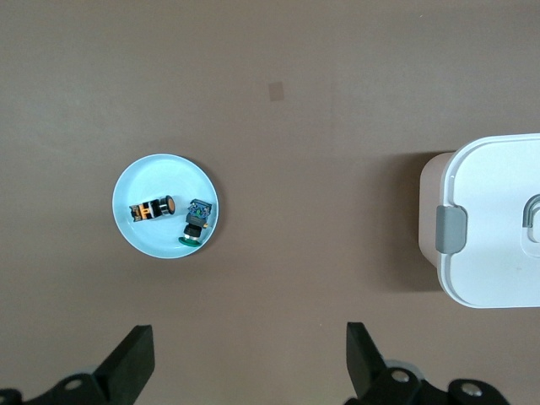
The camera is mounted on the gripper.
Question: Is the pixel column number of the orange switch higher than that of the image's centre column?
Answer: no

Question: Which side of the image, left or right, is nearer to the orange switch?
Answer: left

